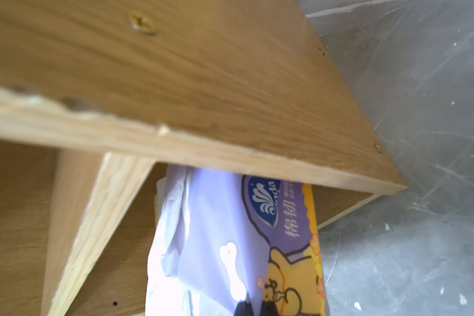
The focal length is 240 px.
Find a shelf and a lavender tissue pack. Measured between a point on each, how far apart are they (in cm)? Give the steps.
Shelf: pixel (162, 73), depth ~ 6.2 cm
Lavender tissue pack: pixel (227, 243), depth ~ 10.1 cm
Difference across the image ~ 5.3 cm
Depth difference = 10.1 - 6.2 = 3.9 cm
Distance = sqrt(difference across the image**2 + depth difference**2) = sqrt(5.3**2 + 3.9**2) = 6.6 cm
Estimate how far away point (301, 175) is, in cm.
9.6
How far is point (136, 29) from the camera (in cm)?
6.3
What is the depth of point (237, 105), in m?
0.077
